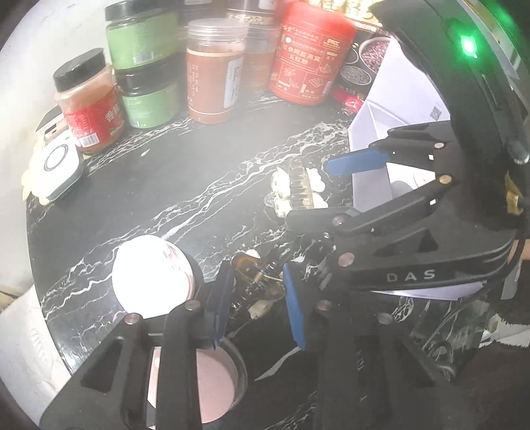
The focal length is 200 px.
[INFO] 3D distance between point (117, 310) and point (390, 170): 0.36m
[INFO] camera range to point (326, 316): 0.07m
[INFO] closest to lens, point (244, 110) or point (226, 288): Point (226, 288)
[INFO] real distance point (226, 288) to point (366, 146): 0.22m
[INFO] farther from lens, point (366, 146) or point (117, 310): Point (366, 146)
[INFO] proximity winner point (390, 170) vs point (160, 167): Point (160, 167)
